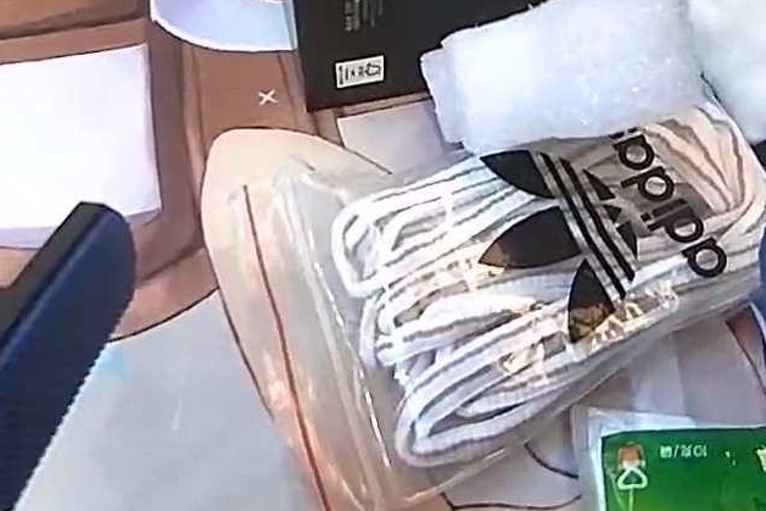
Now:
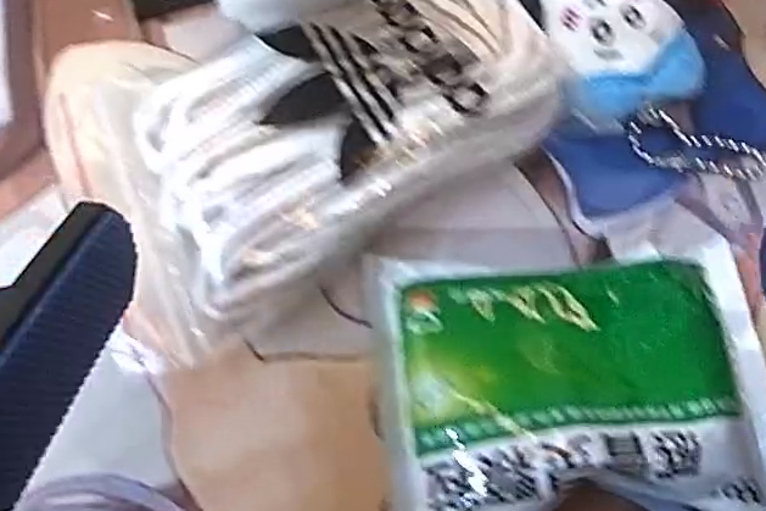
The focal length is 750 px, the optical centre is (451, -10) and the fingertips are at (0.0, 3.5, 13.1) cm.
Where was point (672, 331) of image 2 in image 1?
out of view
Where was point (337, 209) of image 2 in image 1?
[560, 363]
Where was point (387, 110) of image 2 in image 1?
[623, 263]
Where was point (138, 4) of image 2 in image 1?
[310, 91]
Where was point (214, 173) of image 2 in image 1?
[428, 311]
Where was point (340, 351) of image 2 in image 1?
[538, 502]
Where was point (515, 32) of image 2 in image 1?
[750, 182]
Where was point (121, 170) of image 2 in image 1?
[316, 291]
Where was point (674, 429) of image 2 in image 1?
out of view
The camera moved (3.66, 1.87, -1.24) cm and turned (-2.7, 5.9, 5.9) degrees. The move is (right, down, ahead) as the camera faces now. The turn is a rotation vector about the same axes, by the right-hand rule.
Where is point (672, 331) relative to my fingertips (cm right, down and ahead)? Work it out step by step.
Same point in image 1: out of view, so can't triangulate
Depth ≈ 13.4 cm
Right of the camera ≈ 4.4 cm
Down from the camera ≈ 6.8 cm
Offset = (right, down, depth) - fingertips = (4.4, 6.8, 13.4) - (0.0, 3.5, 13.1) = (4.4, 3.3, 0.3) cm
Would the fingertips close on that exact spot? no
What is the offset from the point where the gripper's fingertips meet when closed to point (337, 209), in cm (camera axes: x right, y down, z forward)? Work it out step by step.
Same point in image 1: (560, 363)
Lens distortion: too large to triangulate
Depth ≈ 14.4 cm
Right of the camera = (x - centre x) · depth / focal length = (337 - 451) · 14.4 / 750 = -2.2 cm
Down from the camera = (y - centre y) · depth / focal length = (209 - (-10)) · 14.4 / 750 = 4.2 cm
Offset = (right, down, depth) - fingertips = (-2.2, 4.2, 14.4) - (0.0, 3.5, 13.1) = (-2.2, 0.7, 1.3) cm
Would the fingertips close on that exact spot? maybe
